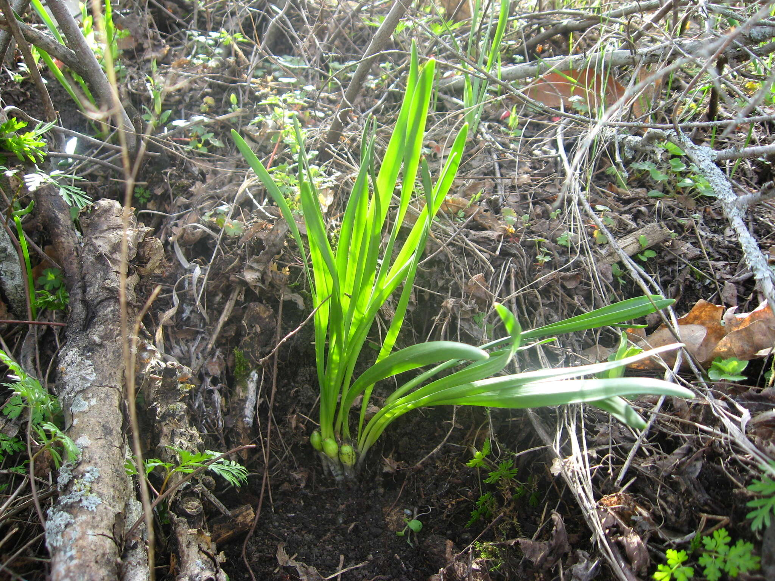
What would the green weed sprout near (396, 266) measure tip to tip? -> 353 mm.
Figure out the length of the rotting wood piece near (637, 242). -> 71 mm.
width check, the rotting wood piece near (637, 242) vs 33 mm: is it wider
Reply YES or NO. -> NO.
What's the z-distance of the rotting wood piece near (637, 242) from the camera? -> 516 mm.
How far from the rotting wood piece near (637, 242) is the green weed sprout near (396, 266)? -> 268 mm.
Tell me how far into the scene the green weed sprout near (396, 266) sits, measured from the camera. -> 393 mm.
